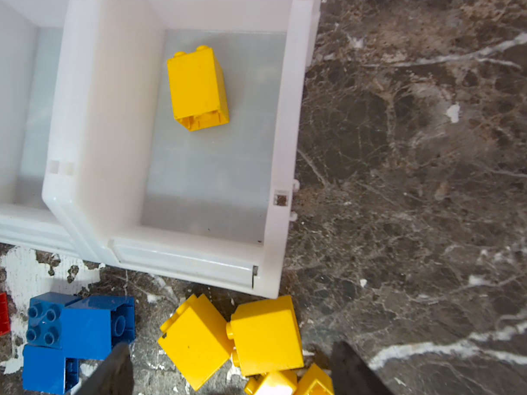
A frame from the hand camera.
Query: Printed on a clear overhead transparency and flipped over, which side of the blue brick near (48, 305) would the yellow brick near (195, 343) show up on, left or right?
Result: left
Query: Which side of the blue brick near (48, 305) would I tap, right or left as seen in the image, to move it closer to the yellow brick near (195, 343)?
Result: left
